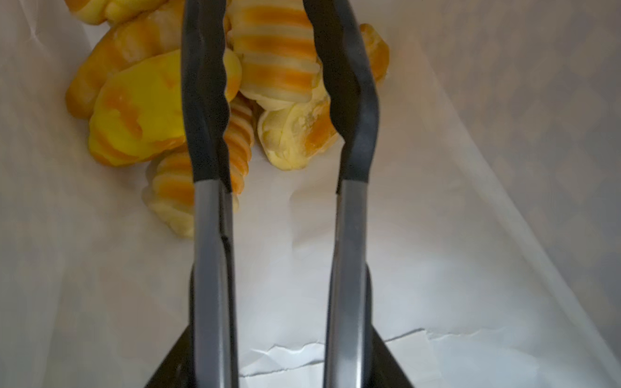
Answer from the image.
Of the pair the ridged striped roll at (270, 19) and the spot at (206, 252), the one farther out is the ridged striped roll at (270, 19).
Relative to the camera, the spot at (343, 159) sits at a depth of 0.088 m.
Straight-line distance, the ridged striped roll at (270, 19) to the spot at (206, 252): 0.163 m.
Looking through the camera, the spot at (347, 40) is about 0.091 m away.
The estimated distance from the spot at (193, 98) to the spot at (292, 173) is 0.208 m.
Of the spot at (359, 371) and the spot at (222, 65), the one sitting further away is the spot at (222, 65).
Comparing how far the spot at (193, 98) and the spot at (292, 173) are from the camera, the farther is the spot at (292, 173).
